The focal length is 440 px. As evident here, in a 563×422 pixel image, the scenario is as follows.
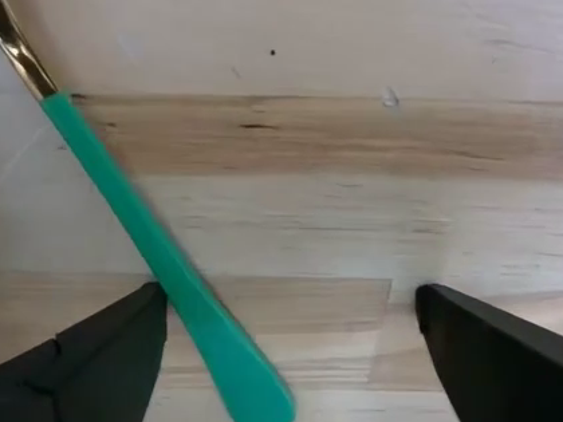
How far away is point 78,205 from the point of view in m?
0.09

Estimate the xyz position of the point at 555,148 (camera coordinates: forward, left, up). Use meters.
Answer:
(0.087, -0.053, 0.012)

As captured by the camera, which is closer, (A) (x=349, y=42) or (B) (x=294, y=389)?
(A) (x=349, y=42)

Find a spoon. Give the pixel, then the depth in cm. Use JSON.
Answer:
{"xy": [168, 268], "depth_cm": 9.6}

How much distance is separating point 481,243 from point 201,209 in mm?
63

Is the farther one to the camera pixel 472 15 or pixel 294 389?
pixel 294 389

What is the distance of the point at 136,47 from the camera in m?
0.07

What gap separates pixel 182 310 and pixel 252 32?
6.4cm

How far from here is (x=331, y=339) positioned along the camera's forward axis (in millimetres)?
114

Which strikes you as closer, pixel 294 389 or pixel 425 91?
pixel 425 91

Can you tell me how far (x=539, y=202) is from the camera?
9.4 cm

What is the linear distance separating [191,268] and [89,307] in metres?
0.03

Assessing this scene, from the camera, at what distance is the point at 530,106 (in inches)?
3.25

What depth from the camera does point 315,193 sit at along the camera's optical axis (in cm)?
9.1

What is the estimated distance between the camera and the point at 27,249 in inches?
3.81

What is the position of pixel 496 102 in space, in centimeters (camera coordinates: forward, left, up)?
(8.2, -3.9, 2.0)

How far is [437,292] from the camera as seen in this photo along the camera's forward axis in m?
0.10

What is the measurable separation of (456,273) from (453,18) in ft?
0.18
